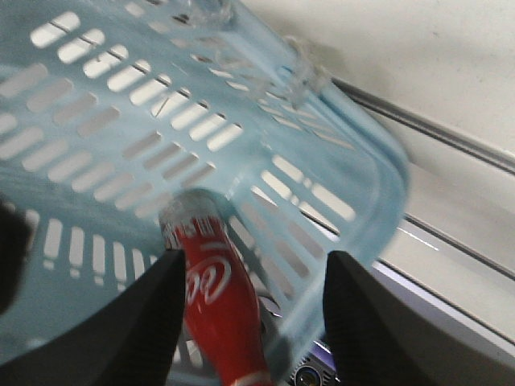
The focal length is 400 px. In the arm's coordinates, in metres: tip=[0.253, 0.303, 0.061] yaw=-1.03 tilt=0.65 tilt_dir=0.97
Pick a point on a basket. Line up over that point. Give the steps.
Basket: pixel (137, 102)
Going straight down, the gripper lands at: (319, 274)
Error right in the picture ≈ -0.142 m
Error up in the picture ≈ 0.130 m
Picture right, in the arm's axes = (cos(yaw), sin(yaw)) = (cos(-1.03), sin(-1.03)) = (0.515, -0.857)
Picture up, in the arm's axes = (-sin(yaw), cos(yaw)) = (0.857, 0.515)
Move = error right × picture right + error up × picture up = -0.142 × (0.515, -0.857) + 0.130 × (0.857, 0.515) = (0.038, 0.189) m
New position = tip + move = (0.253, 0.303) + (0.038, 0.189) = (0.291, 0.492) m
Length of the move = √(0.038² + 0.189²) = 0.193 m
Lined up before moving (within 0.02 m)? 0.193 ≥ 0.02, so no
